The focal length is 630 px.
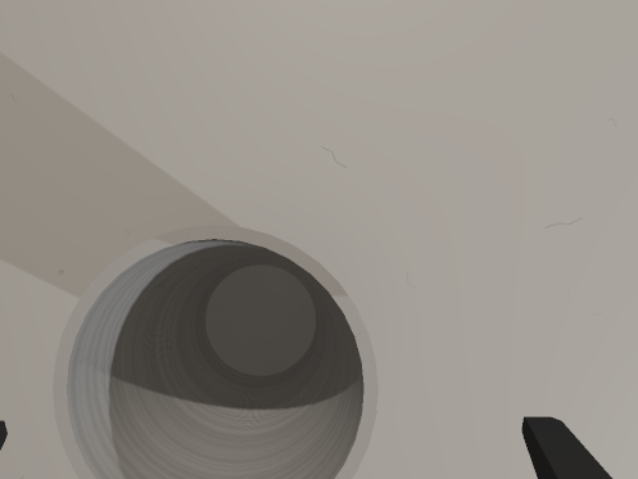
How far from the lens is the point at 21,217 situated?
248 mm

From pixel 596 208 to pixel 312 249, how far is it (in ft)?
0.365

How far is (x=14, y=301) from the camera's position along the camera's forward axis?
0.248 metres

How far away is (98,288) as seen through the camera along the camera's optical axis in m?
0.135

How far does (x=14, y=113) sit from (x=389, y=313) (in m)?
0.168

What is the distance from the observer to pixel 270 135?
24.8 centimetres

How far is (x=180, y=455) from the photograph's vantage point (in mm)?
167

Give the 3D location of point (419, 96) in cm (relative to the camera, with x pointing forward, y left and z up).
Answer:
(24.8, -3.9, 5.6)

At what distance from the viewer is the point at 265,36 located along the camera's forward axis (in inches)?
9.76

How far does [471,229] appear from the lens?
0.248 meters

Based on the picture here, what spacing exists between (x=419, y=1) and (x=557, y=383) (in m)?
0.158

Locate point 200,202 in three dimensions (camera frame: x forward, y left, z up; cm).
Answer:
(24.8, 4.7, 1.5)

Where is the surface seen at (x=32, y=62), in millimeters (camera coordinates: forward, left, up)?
(248, 114, 71)

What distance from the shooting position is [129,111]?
24.8cm

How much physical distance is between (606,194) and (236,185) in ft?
0.473

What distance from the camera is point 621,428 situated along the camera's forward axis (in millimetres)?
249
